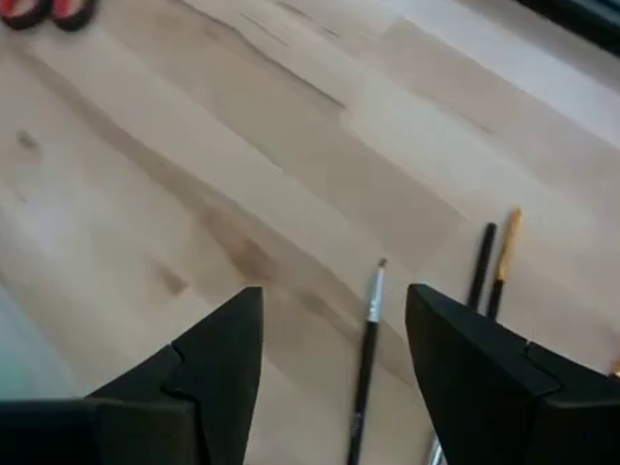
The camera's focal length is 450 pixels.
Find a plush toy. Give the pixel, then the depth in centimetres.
I'd need a view that shows the plush toy, and this one doesn't.
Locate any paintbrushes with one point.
(366, 362)
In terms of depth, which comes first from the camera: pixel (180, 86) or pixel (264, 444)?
Pixel (264, 444)
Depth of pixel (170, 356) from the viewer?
Approx. 6.9cm
